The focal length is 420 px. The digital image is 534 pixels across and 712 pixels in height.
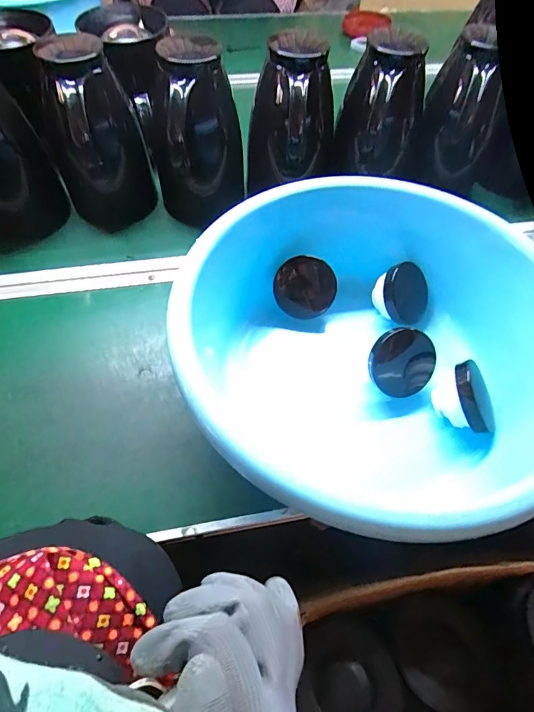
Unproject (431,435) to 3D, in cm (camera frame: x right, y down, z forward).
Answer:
(18.1, 8.7, 45.7)

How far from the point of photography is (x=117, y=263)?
1.886 feet

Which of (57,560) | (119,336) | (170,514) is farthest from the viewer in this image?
(119,336)

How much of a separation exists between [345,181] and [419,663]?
54.3cm

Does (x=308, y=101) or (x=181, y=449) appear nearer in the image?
(x=181, y=449)

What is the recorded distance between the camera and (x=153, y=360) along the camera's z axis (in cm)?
50.2

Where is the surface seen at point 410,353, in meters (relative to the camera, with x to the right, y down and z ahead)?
(0.169, -0.003, 0.489)

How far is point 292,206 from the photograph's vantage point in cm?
47.6

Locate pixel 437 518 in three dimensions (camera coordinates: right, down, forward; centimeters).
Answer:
(11.7, 11.1, 28.5)

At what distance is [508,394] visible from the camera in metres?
0.466

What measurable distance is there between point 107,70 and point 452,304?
49.5 centimetres

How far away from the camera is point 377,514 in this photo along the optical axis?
28.9 cm

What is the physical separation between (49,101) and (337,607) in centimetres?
68.6

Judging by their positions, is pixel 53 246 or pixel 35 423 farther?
pixel 53 246

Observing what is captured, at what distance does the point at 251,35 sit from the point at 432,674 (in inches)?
47.34

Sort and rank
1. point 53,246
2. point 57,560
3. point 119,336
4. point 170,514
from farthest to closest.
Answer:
point 53,246 > point 119,336 > point 170,514 > point 57,560

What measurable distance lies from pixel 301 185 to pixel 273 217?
48 mm

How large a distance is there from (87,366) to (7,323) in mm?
129

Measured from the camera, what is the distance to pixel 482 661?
0.473m

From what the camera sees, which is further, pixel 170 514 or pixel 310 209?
pixel 310 209

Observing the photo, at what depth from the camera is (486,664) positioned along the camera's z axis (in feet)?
1.546

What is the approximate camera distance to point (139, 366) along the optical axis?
1.630ft

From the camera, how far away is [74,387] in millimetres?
483
